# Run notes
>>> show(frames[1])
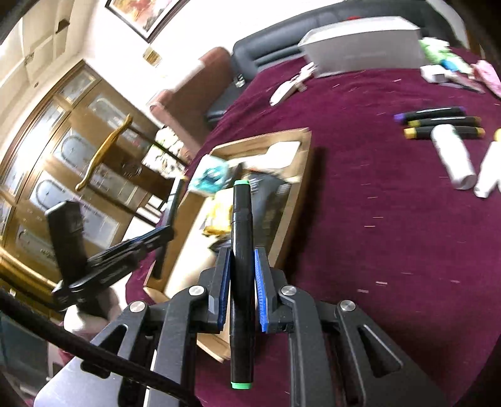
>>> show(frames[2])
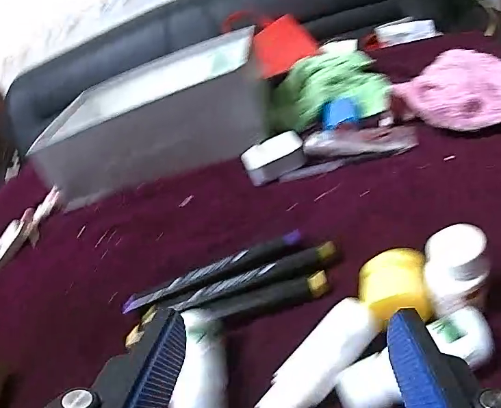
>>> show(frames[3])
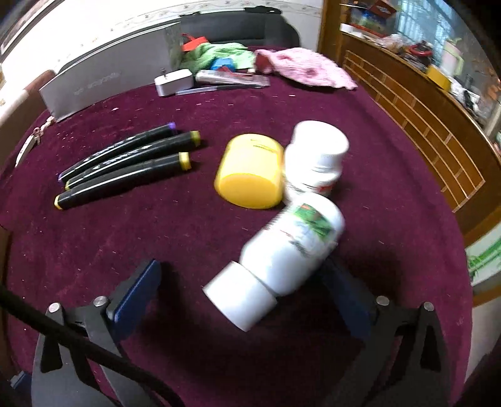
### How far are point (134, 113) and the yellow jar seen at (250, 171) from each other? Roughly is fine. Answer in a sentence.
The straight-line distance between point (134, 113) and the yellow jar seen at (250, 171) is 0.21 metres.

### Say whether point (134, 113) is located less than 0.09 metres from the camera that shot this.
No.

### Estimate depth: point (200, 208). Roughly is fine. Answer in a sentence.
Relative to the camera, point (200, 208) sits at a depth of 0.13 metres.

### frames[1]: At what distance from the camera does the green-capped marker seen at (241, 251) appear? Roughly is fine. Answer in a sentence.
The range from the camera to the green-capped marker seen at (241, 251) is 0.11 metres.

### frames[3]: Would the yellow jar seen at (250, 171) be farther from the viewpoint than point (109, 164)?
No.

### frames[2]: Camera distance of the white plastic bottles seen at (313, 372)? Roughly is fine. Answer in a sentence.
The distance from the camera to the white plastic bottles seen at (313, 372) comes out to 0.21 metres.

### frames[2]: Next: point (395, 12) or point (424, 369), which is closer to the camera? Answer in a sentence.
Of point (395, 12) and point (424, 369), the camera is closer to point (424, 369).

